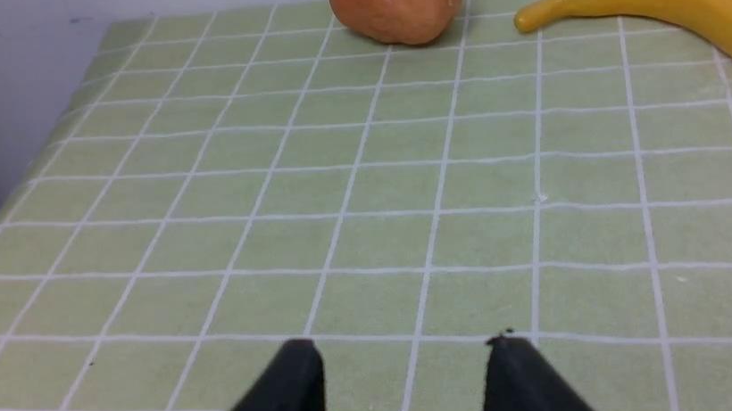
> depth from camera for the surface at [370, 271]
roughly 345 millimetres
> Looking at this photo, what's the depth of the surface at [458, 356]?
roughly 301 millimetres
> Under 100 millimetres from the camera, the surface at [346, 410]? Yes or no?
no
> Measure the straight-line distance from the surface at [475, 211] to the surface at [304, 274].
roughly 81 millimetres
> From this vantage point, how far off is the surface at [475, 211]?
roughly 362 millimetres
